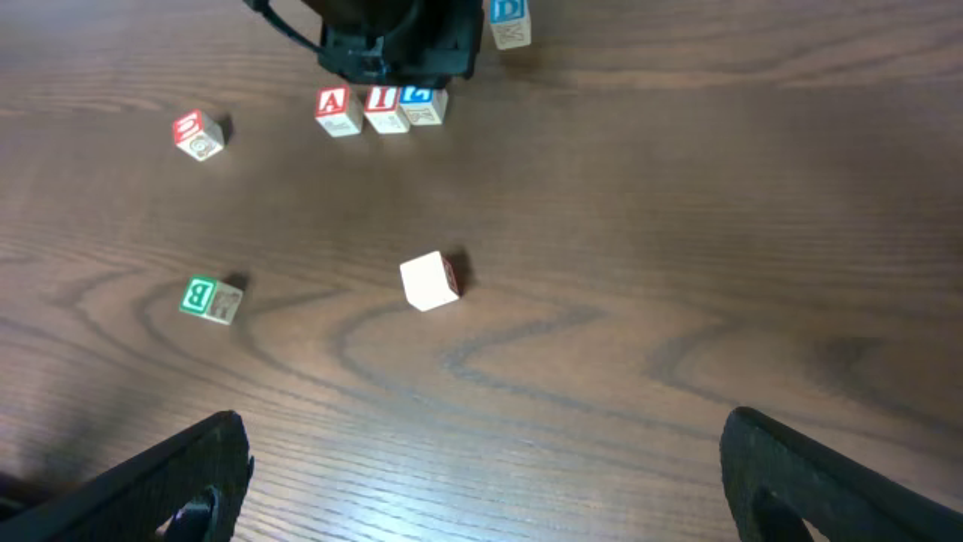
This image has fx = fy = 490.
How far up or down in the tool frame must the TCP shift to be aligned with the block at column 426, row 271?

down by 0.073 metres

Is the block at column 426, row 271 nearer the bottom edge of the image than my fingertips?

no

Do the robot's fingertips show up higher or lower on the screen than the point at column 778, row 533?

higher

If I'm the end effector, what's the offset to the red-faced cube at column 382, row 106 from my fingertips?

left by 0.080 metres; up by 0.026 metres; forward by 0.350 metres

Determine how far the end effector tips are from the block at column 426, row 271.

roughly 0.252 metres

